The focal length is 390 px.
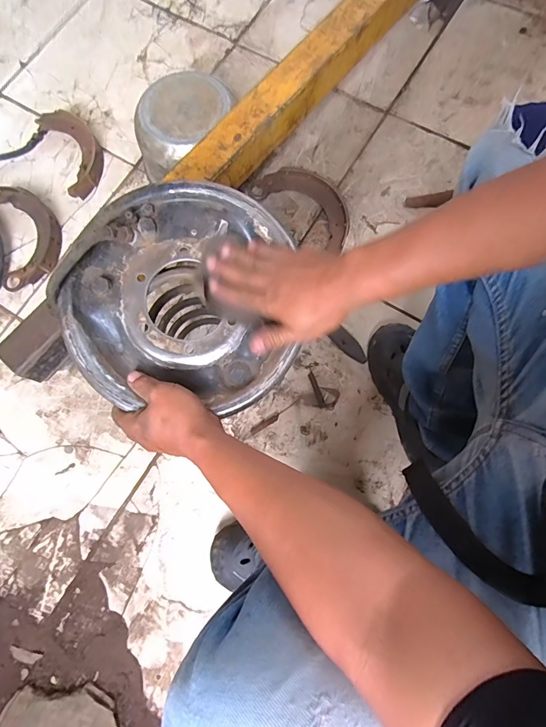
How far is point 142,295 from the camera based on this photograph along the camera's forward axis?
17.19 inches

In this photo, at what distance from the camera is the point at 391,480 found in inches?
26.72

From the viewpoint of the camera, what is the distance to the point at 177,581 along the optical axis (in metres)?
0.657

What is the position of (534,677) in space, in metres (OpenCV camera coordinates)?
(0.127, 0.152, 0.188)

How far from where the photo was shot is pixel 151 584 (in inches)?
25.86

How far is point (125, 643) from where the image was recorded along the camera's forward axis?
0.640 meters

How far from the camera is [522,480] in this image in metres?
0.336

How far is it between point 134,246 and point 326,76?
1.766 ft

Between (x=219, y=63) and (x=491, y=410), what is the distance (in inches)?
38.26

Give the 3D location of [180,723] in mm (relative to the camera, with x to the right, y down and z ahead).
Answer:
(-55, 214, 231)

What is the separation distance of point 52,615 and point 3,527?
172mm

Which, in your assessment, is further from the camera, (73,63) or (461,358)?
(73,63)

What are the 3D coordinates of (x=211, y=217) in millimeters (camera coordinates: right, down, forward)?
(-70, -168, 449)

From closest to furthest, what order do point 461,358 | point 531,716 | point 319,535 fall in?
1. point 531,716
2. point 319,535
3. point 461,358

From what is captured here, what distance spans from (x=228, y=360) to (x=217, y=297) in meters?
0.073

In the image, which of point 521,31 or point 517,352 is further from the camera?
point 521,31

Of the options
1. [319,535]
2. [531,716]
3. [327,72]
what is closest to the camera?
[531,716]

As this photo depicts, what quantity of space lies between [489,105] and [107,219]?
2.877ft

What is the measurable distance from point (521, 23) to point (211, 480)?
4.030 ft

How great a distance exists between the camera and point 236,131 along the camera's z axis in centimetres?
66.1

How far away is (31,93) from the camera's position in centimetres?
88.8

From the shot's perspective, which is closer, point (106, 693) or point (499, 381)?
point (499, 381)

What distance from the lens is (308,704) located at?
0.224 meters
